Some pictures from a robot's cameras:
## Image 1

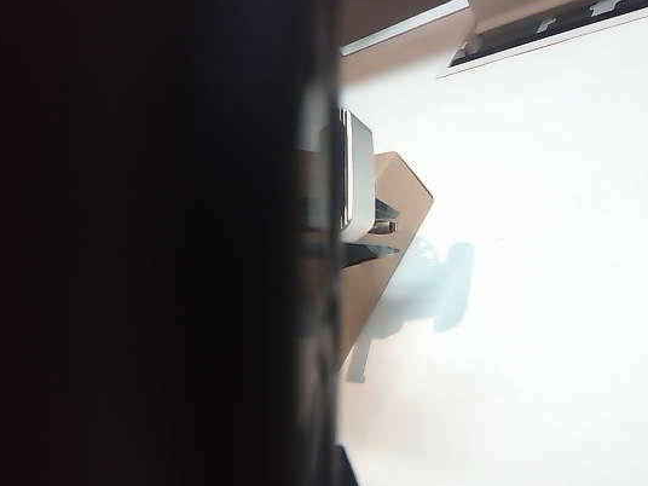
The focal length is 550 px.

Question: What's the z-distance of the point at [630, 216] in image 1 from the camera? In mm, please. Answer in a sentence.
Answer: The distance from the camera to the point at [630, 216] in image 1 is 354 mm.

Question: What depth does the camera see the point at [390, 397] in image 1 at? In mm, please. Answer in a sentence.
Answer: Relative to the camera, the point at [390, 397] in image 1 sits at a depth of 388 mm.

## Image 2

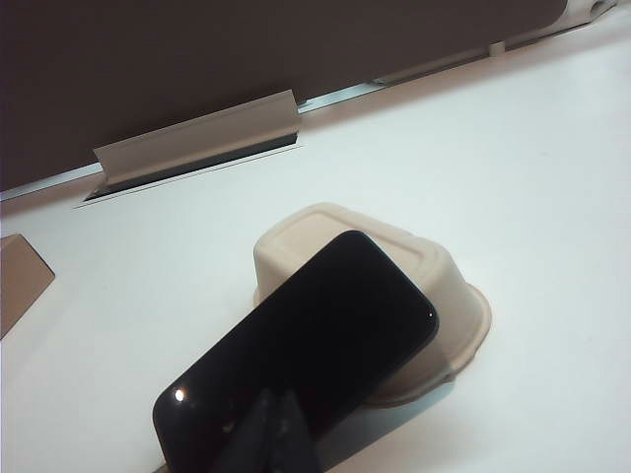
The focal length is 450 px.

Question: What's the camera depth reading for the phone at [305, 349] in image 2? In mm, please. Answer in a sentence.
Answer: The phone at [305, 349] in image 2 appears at a camera distance of 238 mm.

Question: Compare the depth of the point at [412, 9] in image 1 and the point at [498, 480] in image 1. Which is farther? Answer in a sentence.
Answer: Between the point at [412, 9] in image 1 and the point at [498, 480] in image 1, the more distant from the lens is the point at [412, 9] in image 1.

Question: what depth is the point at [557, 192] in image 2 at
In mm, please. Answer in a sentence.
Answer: From where the picture was taken, the point at [557, 192] in image 2 is about 368 mm away.

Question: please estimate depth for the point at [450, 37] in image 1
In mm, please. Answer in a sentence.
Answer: The camera is separated from the point at [450, 37] in image 1 by 730 mm.

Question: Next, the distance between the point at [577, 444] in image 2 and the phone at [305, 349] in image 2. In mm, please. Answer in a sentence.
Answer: Going straight from the point at [577, 444] in image 2 to the phone at [305, 349] in image 2 covers 135 mm.

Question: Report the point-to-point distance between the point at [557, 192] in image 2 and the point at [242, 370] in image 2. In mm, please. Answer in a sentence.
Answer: distance from the point at [557, 192] in image 2 to the point at [242, 370] in image 2 is roughly 287 mm

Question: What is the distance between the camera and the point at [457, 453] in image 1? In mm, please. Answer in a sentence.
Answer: The point at [457, 453] in image 1 has a depth from the camera of 325 mm.

